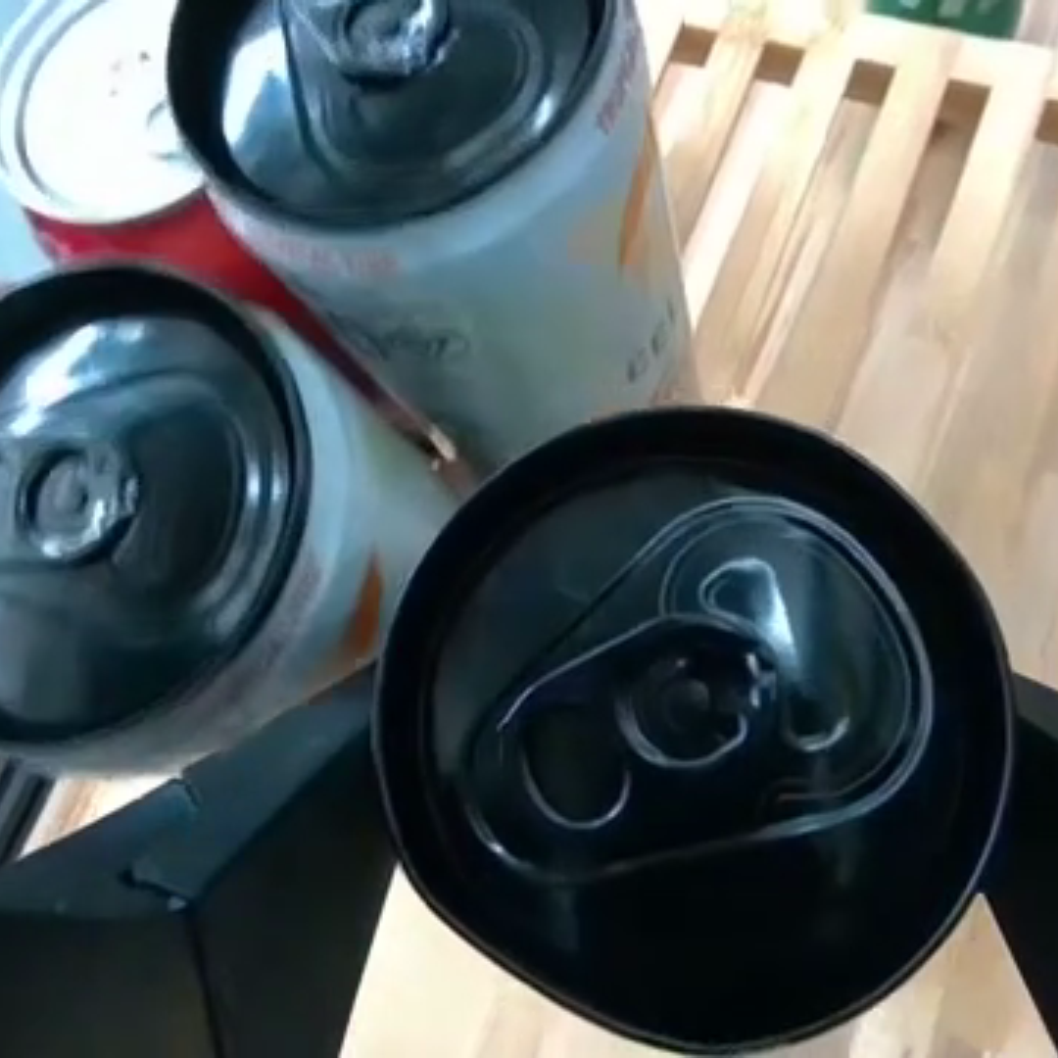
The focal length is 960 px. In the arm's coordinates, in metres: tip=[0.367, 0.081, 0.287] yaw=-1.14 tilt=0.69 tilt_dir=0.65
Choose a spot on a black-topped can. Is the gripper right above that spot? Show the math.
Black-topped can: pixel (695, 721)
Where the gripper would land: (685, 702)
Gap right in the image ~ 0.003 m
Gap up in the image ~ -0.006 m
Image right, in the arm's axes = (cos(yaw), sin(yaw)) = (cos(-1.14), sin(-1.14)) = (0.418, -0.909)
Image up, in the arm's axes = (-sin(yaw), cos(yaw)) = (0.909, 0.418)
Move = gap right * image right + gap up * image up = 0.003 * (0.418, -0.909) + (-0.006) * (0.909, 0.418) = (-0.004, -0.005) m
Target = tip + move = (0.367, 0.081) + (-0.004, -0.005) = (0.363, 0.076) m
Length of the move = sqrt((-0.004)**2 + (-0.005)**2) = 0.006 m
Lined up (within 0.02 m)? 0.006 < 0.02, so yes
